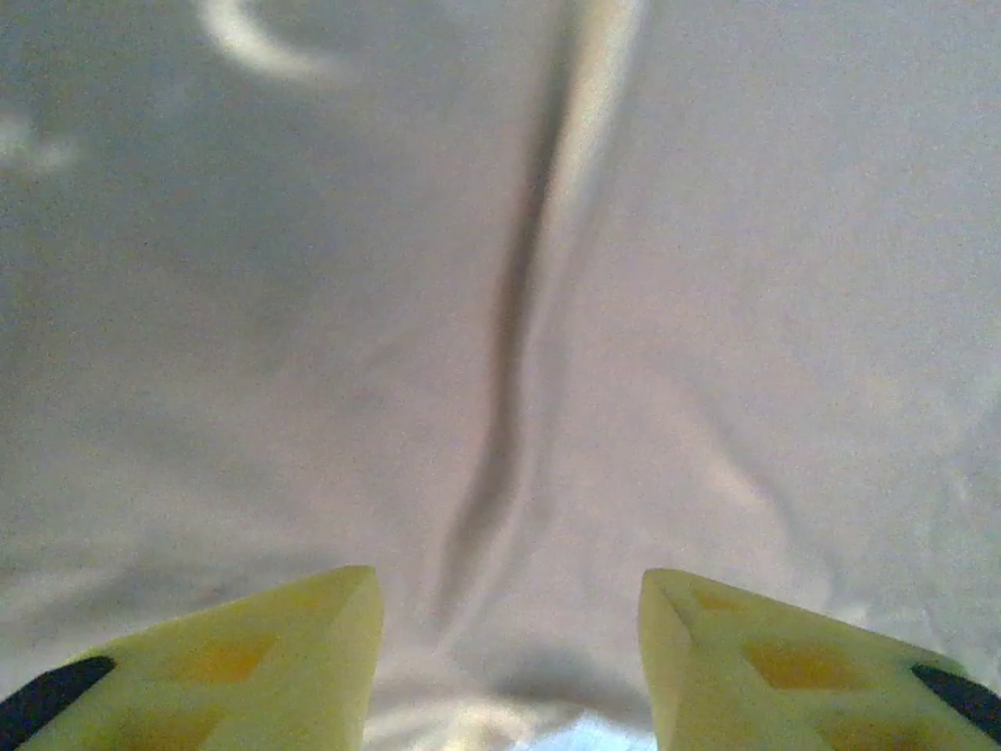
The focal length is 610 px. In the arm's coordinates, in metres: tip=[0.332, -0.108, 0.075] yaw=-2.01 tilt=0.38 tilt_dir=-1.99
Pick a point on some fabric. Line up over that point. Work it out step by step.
Fabric: pixel (520, 304)
Where the gripper would land: (410, 405)
Gap right in the picture ≈ 0.028 m
Gap up in the picture ≈ 0.022 m
Picture right, in the arm's axes = (cos(yaw), sin(yaw)) = (cos(-2.01), sin(-2.01)) = (-0.425, -0.905)
Picture up, in the arm's axes = (-sin(yaw), cos(yaw)) = (0.905, -0.425)
Move = gap right * picture right + gap up * picture up = 0.028 * (-0.425, -0.905) + 0.022 * (0.905, -0.425) = (0.008, -0.035) m
New position = tip + move = (0.332, -0.108) + (0.008, -0.035) = (0.340, -0.143) m
Distance to move = sqrt(0.008^2 + (-0.035)^2) = 0.036 m
Lined up before the move (within 0.02 m)? 0.036 >= 0.02, so no
